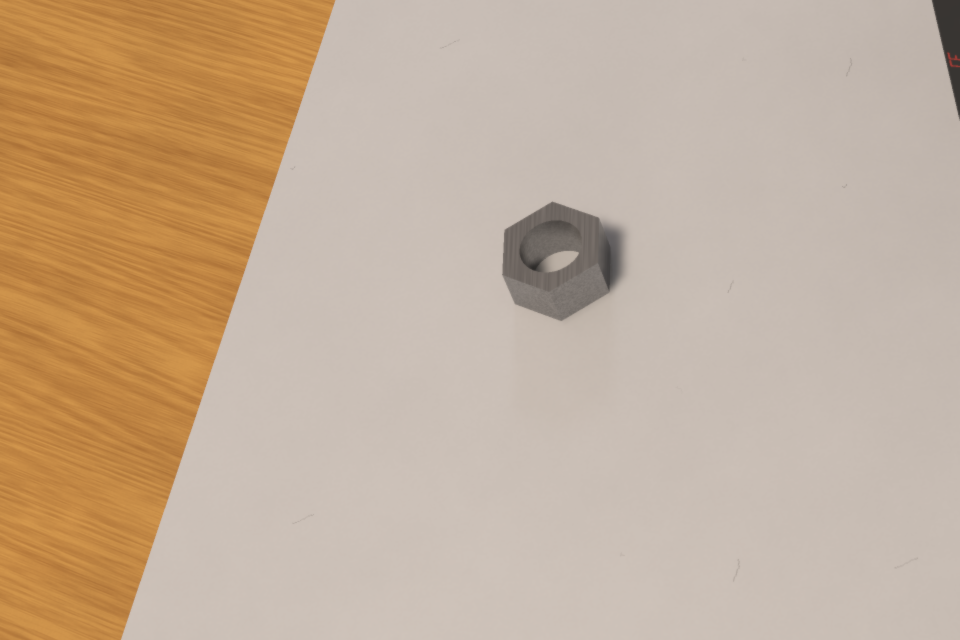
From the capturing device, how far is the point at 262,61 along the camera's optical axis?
1.082 m

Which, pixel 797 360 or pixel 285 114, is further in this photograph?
pixel 285 114

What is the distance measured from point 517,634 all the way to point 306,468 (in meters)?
0.061

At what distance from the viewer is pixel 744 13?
0.669 meters

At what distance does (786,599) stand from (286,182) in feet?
0.504

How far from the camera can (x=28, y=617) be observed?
0.973 meters

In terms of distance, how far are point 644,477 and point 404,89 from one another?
0.117m

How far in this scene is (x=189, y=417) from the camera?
3.286ft

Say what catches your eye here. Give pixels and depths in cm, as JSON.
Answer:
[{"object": "nut", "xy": [549, 240], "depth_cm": 64.2}]

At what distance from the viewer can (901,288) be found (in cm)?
61.8

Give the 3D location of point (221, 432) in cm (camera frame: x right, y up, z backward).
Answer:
(-5.1, -2.2, -64.1)

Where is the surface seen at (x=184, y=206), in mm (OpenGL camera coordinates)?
(-96, 37, -1053)

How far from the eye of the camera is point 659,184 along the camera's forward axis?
2.129ft

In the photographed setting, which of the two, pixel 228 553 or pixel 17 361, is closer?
pixel 228 553

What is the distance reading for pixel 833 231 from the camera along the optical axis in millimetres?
631

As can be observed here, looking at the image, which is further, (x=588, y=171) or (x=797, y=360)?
(x=588, y=171)

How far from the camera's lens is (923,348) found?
0.609m

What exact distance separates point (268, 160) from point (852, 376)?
0.471 metres
